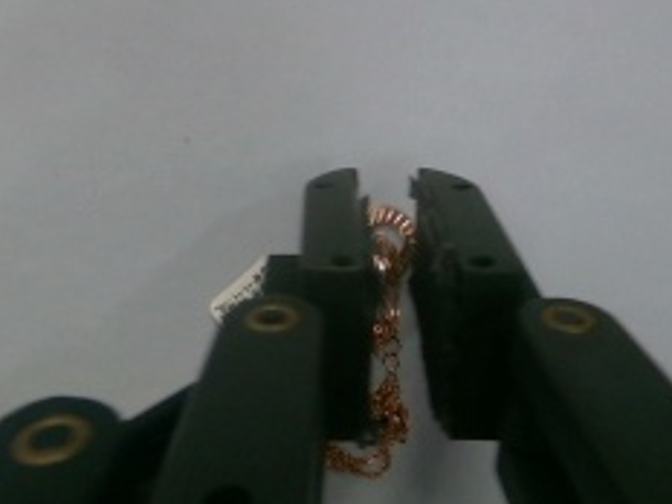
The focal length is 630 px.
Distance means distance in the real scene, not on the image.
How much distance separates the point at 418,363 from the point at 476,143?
0.151 ft

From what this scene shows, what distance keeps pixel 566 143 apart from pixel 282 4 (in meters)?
0.063

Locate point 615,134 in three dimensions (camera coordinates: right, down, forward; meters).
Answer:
(0.055, -0.023, 0.122)

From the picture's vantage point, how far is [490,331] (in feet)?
0.262

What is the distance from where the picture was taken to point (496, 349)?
8.0 centimetres

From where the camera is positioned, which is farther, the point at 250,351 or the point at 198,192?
the point at 198,192

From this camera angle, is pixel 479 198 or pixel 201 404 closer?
pixel 201 404

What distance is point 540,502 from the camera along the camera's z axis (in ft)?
0.230

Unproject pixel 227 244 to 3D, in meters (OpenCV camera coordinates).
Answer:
(-0.020, -0.001, 0.114)

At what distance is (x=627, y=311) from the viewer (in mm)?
114

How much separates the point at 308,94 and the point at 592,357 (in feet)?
0.250

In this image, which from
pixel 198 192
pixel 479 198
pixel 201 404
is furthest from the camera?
pixel 198 192

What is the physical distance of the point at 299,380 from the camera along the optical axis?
0.065 meters

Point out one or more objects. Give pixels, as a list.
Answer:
- small white tag [238, 291]
- copper-coloured chain [386, 395]

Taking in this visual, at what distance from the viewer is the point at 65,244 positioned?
112 millimetres

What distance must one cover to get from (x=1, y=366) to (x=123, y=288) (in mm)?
24

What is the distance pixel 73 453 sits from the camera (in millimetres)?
59

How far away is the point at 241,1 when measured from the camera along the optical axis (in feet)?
0.411
